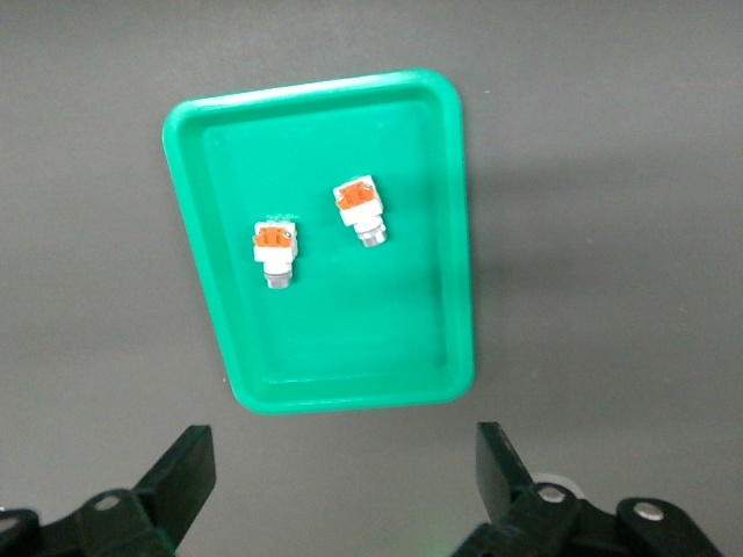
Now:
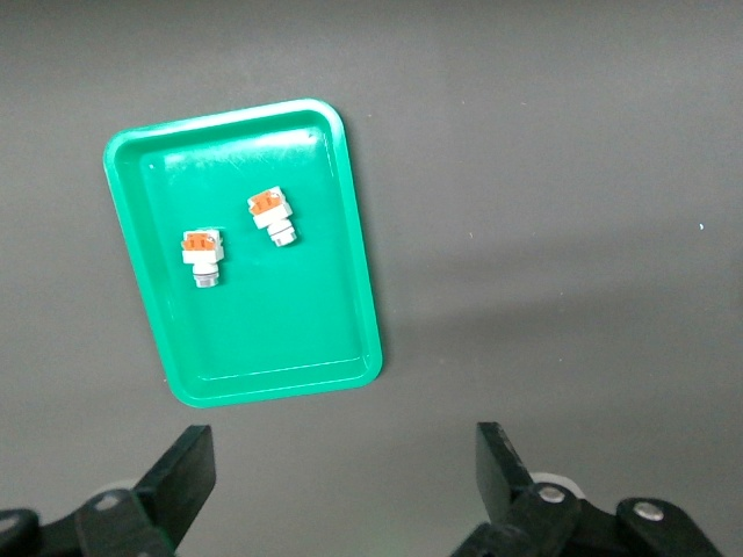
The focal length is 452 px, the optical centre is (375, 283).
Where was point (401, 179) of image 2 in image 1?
[516, 171]
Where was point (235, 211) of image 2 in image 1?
[314, 200]
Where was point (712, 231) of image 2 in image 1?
out of view
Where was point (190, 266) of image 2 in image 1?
[262, 264]
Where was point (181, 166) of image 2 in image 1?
[253, 144]
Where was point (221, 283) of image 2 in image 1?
[294, 282]
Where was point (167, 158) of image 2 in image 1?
[237, 134]
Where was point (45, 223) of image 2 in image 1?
[92, 204]
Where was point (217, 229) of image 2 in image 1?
[292, 220]
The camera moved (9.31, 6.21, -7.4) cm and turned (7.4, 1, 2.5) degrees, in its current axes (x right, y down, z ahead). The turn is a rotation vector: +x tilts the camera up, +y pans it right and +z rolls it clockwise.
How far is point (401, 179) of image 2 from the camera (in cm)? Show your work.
In image 1: (516, 171)
Lens distortion: small
With the camera's turn undone = (516, 171) rotated by (-7.4, -1, -2.5) degrees = (501, 226)
Shift in x = 501 - 401 = 100 px
Pixels from centre = 501 - 375 = 126 px
Depth = (focal length × move right - pixels from centre × move ahead) / shift = (452 × 9.31 - 126 × (-7.4)) / 100 = (4208.12 - (-932.4)) / 100 = 5140.52 / 100 = 51.4 cm
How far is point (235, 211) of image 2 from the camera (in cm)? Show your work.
In image 1: (314, 200)
Lens distortion: small
With the camera's turn undone = (314, 200) rotated by (-7.4, -1, -2.5) degrees = (305, 262)
Shift in x = 305 - 235 = 70 px
Pixels from centre = 305 - 375 = -70 px
Depth = (focal length × move right - pixels from centre × move ahead) / shift = (452 × 9.31 - (-70) × (-7.4)) / 70 = (4208.12 - 518) / 70 = 3690.12 / 70 = 52.7 cm
